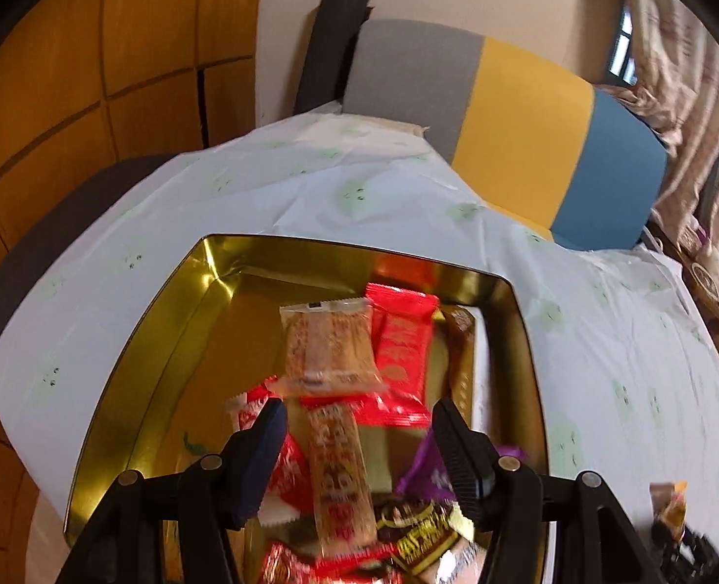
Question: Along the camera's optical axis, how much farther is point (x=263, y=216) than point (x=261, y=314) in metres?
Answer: 0.091 meters

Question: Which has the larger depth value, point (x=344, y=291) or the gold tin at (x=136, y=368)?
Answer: point (x=344, y=291)

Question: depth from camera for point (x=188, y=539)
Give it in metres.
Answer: 0.039 meters

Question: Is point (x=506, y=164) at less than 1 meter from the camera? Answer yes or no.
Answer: yes

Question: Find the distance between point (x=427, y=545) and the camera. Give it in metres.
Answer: 0.113 meters

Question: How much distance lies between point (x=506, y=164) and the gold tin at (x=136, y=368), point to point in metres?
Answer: 0.974 meters

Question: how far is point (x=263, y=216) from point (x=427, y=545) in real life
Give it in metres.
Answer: 0.350 meters

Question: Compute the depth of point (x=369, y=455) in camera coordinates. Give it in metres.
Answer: 0.176 meters

